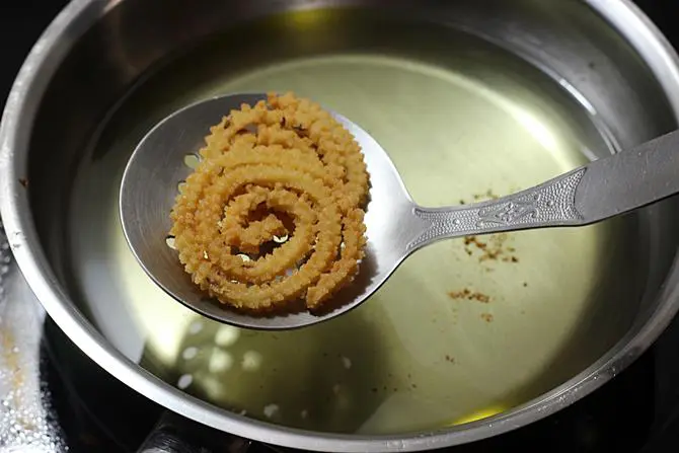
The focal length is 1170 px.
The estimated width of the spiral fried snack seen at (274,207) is 6.1 cm.
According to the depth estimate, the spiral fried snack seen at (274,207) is 37.8 cm from the camera.
